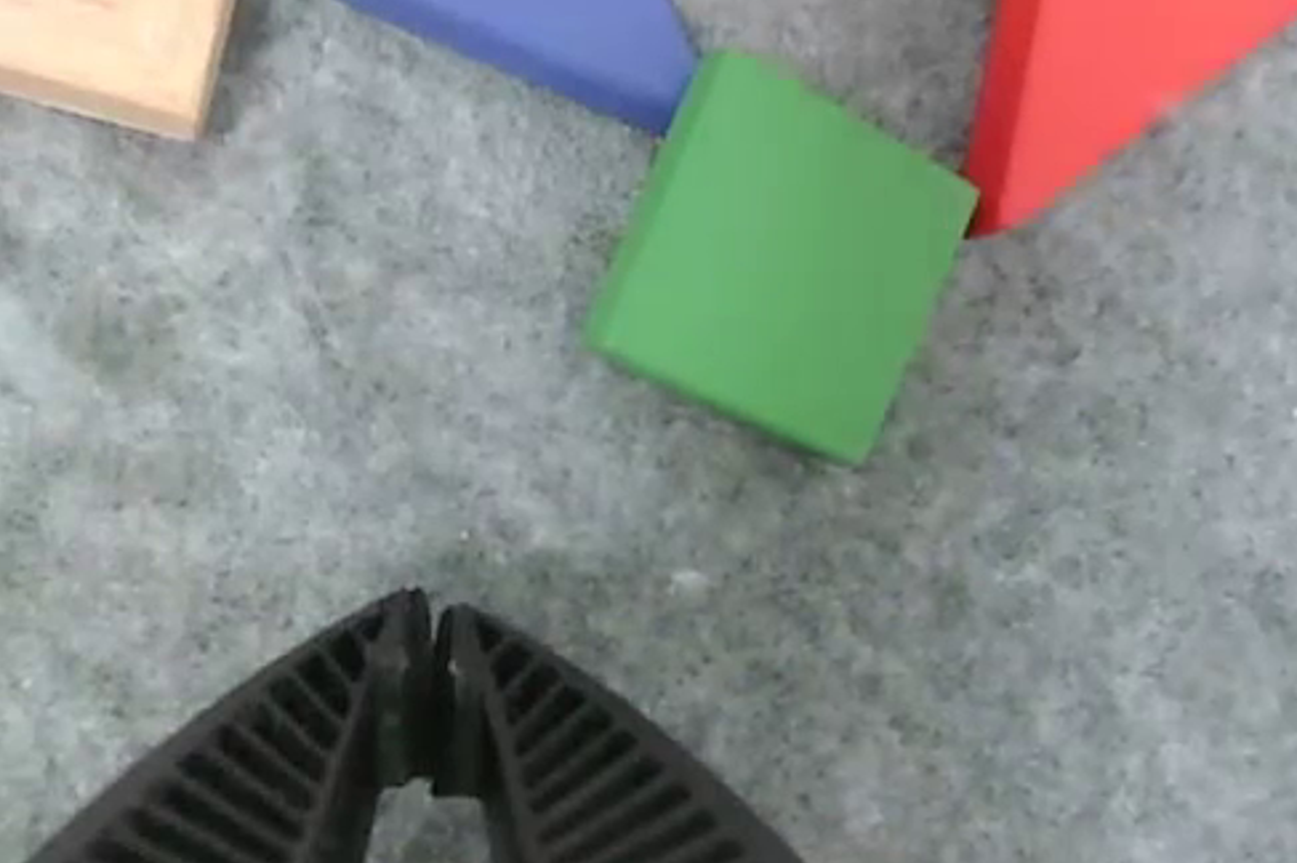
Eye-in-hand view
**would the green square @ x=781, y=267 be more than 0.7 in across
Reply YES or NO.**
YES.

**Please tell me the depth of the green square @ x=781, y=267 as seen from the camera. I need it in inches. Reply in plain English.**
5.1 in, roughly.

